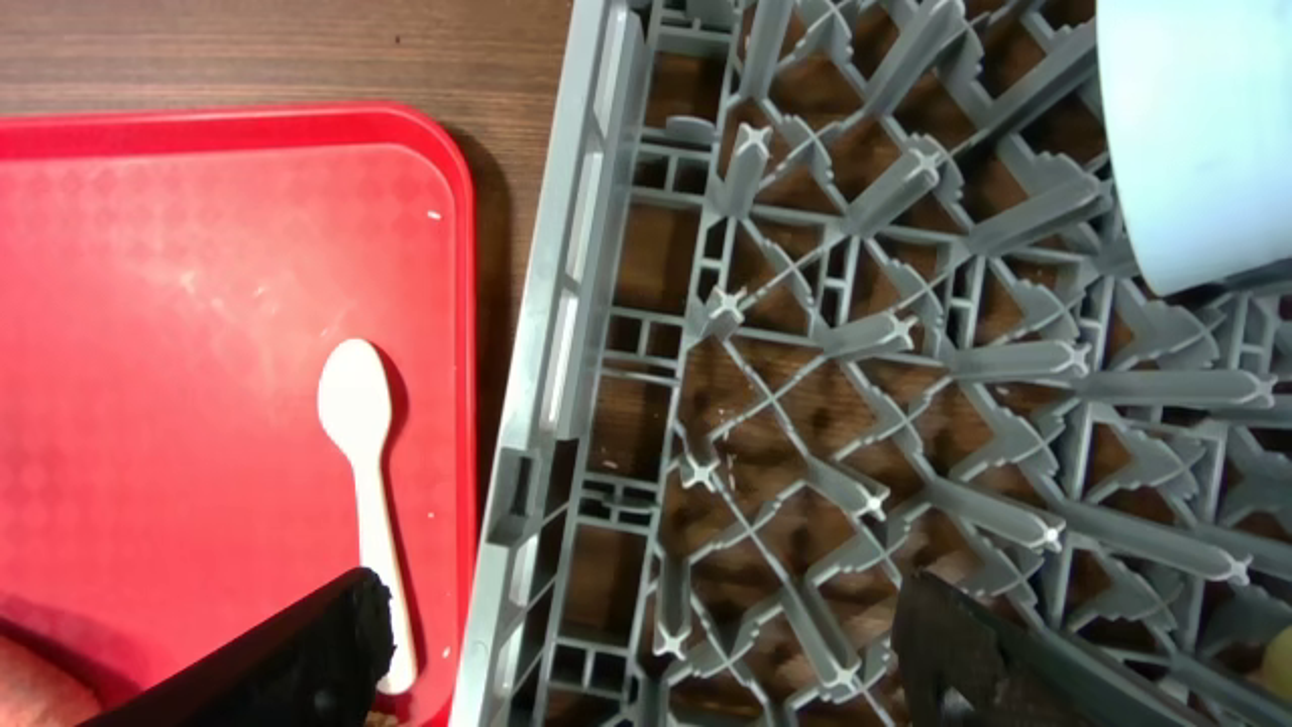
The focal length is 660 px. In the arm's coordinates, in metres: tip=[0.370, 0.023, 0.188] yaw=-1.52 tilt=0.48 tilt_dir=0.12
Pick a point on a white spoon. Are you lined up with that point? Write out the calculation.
White spoon: at (352, 382)
Spot straight below the gripper: (656, 464)
Offset right in the image ≈ -0.138 m
Offset up in the image ≈ 0.033 m
Image right, in the arm's axes = (cos(yaw), sin(yaw)) = (cos(-1.52), sin(-1.52)) = (0.051, -0.999)
Image up, in the arm's axes = (-sin(yaw), cos(yaw)) = (0.999, 0.051)
Move = offset right × image right + offset up × image up = -0.138 × (0.051, -0.999) + 0.033 × (0.999, 0.051) = (0.026, 0.140) m
Goal = tip + move = (0.370, 0.023) + (0.026, 0.140) = (0.396, 0.163) m
Distance to move = √(0.026² + 0.140²) = 0.142 m
Lined up (within 0.02 m)? 0.142 ≥ 0.02, so no
